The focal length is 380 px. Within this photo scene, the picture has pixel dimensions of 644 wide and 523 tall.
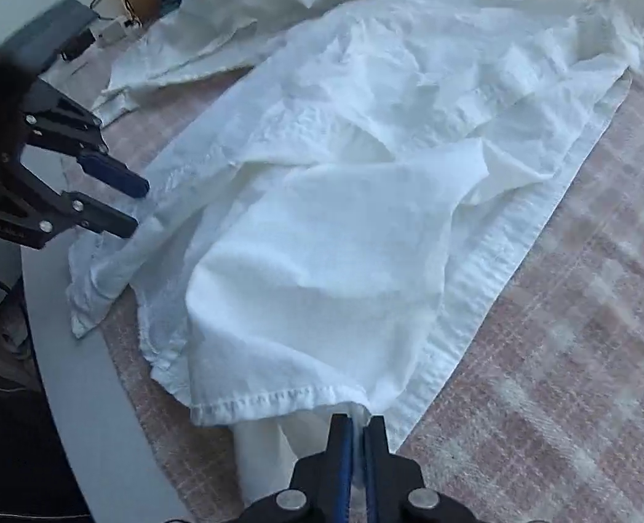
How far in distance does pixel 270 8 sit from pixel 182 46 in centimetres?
13.3

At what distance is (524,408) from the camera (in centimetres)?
15.8

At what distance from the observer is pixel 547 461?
0.141 meters

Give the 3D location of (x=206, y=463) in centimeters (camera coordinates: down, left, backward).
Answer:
(10.6, 6.5, -17.8)

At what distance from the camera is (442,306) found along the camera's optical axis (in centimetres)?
18.9

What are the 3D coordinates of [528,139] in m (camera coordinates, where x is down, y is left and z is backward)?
(-0.093, -0.143, -0.234)

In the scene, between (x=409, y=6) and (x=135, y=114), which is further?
(x=135, y=114)

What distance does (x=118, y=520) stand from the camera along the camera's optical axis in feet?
0.553

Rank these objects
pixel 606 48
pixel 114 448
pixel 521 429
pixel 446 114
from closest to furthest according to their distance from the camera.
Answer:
pixel 521 429 < pixel 114 448 < pixel 446 114 < pixel 606 48

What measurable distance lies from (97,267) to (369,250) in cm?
19.3

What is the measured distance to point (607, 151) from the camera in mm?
234

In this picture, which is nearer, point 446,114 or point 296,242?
point 296,242

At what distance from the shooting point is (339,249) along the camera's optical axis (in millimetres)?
179

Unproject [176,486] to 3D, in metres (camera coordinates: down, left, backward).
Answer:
(0.121, 0.085, -0.174)

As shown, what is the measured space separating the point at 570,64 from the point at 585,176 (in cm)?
15.9

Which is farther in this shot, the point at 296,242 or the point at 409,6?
the point at 409,6

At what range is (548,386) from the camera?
6.33 inches

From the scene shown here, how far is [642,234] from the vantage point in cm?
19.2

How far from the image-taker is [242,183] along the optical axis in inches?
8.57

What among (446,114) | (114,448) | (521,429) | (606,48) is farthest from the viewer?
(606,48)

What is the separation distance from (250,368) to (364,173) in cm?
11.4

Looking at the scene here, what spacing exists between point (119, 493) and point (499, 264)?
268mm

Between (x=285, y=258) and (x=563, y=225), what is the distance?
174 millimetres
